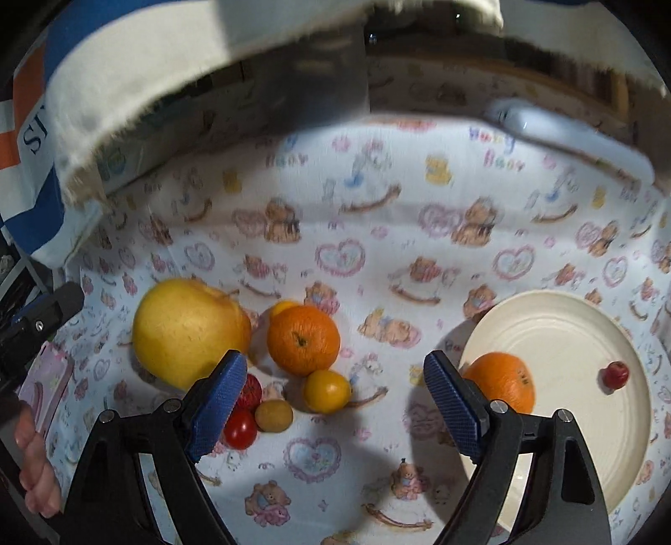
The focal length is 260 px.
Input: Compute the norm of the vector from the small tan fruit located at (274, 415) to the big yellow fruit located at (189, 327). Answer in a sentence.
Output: A straight line from the small tan fruit located at (274, 415) to the big yellow fruit located at (189, 327) would be 7.3 cm long.
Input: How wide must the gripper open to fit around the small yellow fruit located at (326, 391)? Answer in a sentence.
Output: The width of the small yellow fruit located at (326, 391) is 3.0 cm.
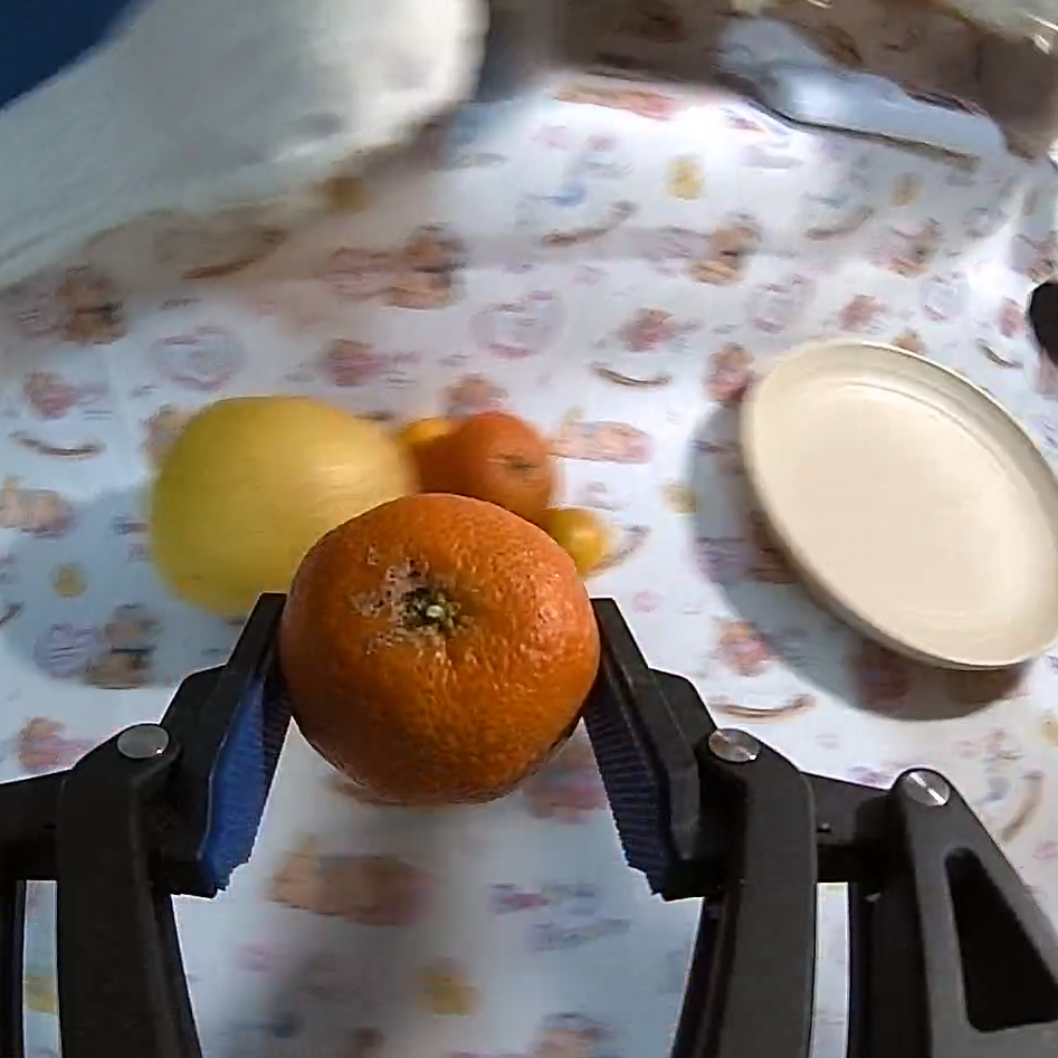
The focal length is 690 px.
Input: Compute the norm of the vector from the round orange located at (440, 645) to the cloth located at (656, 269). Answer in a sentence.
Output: A straight line from the round orange to the cloth would be 22.9 cm long.
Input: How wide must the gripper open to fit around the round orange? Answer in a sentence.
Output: The width of the round orange is 4.6 cm.
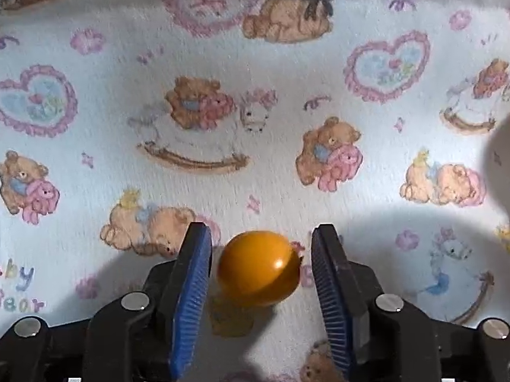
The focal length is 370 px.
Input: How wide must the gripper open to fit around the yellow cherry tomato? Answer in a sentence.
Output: The width of the yellow cherry tomato is 2.7 cm.
